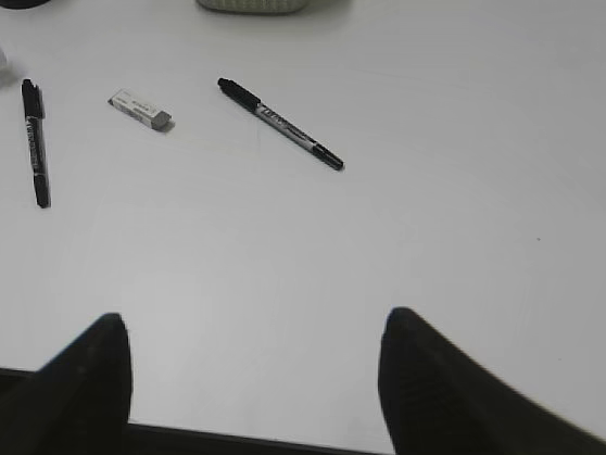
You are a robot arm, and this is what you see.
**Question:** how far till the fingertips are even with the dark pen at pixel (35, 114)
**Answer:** 36.5 centimeters

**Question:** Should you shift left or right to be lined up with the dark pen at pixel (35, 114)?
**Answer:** left

